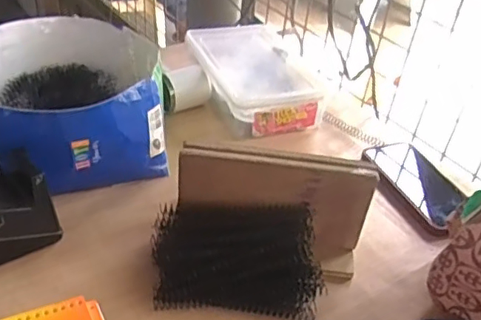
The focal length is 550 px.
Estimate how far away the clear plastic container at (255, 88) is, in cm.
87.8
